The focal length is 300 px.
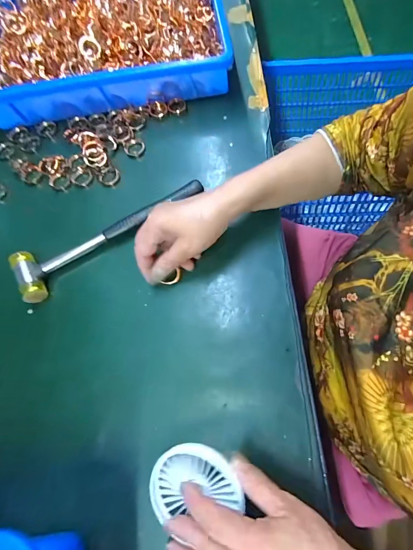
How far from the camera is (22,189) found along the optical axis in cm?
46.1

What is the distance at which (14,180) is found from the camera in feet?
1.50

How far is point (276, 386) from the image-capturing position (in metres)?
0.32

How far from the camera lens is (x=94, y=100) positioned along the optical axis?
0.45 m

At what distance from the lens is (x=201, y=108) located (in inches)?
17.56

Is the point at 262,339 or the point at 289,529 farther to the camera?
the point at 262,339

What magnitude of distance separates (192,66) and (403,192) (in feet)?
1.03

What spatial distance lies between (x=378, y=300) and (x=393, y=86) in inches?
42.20

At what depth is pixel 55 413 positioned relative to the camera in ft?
1.19

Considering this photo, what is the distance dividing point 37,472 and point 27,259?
0.23 m

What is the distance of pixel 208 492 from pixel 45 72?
561mm

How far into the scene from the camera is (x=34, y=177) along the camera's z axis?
0.45m

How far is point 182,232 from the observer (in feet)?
1.02

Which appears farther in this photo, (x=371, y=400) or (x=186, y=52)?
(x=186, y=52)

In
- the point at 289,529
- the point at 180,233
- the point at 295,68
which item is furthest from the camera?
the point at 295,68

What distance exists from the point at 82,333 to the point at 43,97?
318 millimetres

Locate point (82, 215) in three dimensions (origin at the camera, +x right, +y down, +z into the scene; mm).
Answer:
(-177, -93, 497)

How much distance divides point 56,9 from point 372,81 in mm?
904

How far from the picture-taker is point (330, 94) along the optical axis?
0.95 m

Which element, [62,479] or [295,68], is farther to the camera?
[295,68]

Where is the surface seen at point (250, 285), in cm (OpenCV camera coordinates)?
(5.7, 1.1, 35.3)

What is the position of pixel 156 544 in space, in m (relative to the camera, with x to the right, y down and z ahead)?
(-0.040, 0.247, 0.299)

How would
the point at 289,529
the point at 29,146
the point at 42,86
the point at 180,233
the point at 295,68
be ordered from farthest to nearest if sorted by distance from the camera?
the point at 295,68 → the point at 29,146 → the point at 42,86 → the point at 180,233 → the point at 289,529
